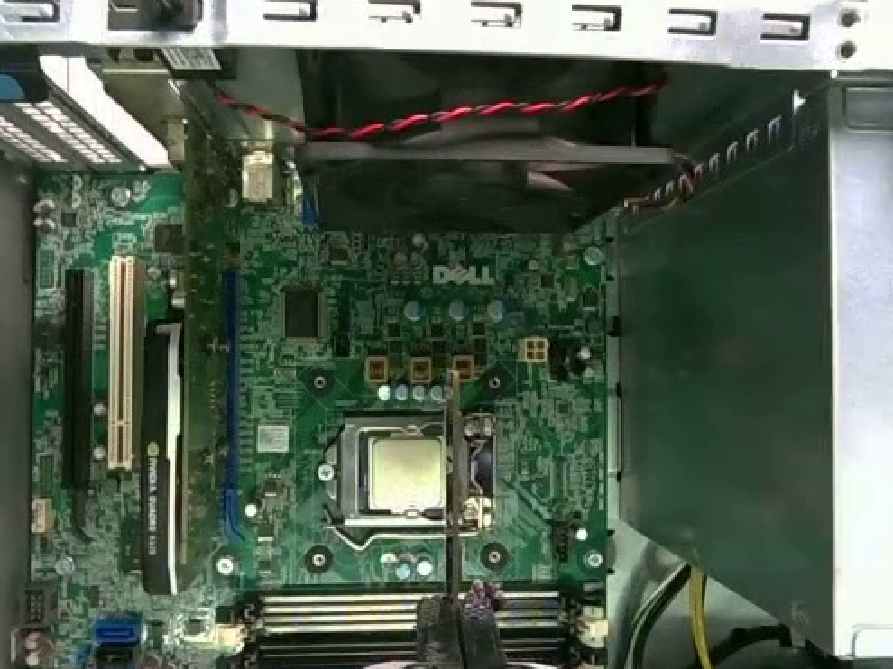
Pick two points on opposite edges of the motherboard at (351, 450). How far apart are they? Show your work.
Actual size ~ 24.2 cm
Opposite edges: (35, 447), (605, 453)
Apparent size = sqrt((605 - 35)**2 + (453 - 447)**2) = 570 px
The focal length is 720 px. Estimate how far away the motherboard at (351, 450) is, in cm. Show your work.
Depth = focal length * actual size / apparent size = 720 * 24.2 / 570 = 30.6 cm
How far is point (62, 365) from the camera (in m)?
0.30
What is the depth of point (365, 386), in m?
0.31
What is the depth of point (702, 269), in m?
0.24
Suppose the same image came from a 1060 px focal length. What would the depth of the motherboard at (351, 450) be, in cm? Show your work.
Depth = focal length * actual size / apparent size = 1060 * 24.2 / 570 = 45.0 cm
